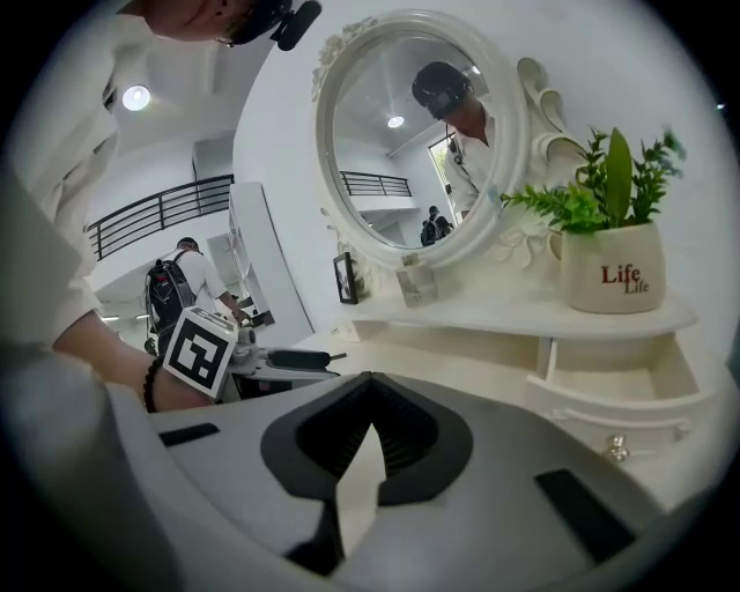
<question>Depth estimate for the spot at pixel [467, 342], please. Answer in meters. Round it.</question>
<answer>0.29 meters.</answer>
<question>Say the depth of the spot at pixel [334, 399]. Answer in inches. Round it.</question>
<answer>3 inches.</answer>
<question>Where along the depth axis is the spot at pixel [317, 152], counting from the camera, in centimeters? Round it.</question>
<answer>44 centimeters.</answer>
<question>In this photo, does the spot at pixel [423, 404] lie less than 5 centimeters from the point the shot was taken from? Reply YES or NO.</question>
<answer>NO.</answer>
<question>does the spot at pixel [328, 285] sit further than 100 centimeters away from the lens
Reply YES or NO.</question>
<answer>NO.</answer>
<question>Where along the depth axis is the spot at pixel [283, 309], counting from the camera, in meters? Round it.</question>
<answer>1.27 meters.</answer>
